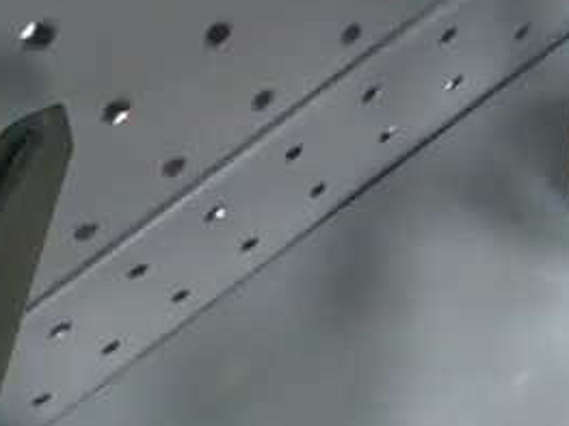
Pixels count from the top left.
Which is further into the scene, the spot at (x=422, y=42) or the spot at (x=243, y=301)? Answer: the spot at (x=243, y=301)
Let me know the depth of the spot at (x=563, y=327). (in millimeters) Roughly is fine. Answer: 182 millimetres
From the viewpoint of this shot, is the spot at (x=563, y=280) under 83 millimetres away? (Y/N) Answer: N
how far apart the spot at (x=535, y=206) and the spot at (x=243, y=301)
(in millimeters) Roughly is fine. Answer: 87 millimetres
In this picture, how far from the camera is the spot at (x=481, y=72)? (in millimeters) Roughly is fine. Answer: 204 millimetres
